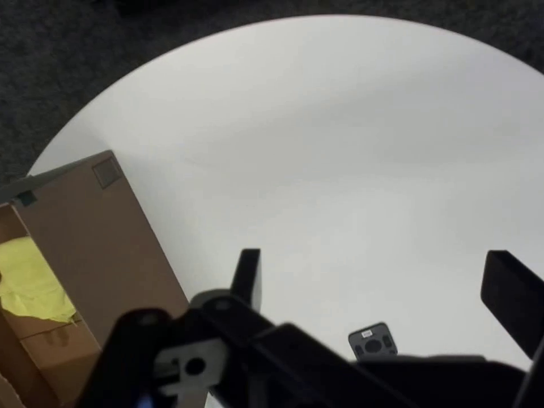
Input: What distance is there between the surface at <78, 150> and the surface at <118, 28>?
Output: 92.5 cm.
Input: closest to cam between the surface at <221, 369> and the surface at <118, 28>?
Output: The surface at <221, 369>.
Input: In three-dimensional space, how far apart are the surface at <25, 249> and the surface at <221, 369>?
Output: 73.2 cm.
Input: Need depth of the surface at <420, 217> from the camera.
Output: 73.8 cm.
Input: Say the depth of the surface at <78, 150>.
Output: 73.5 cm.
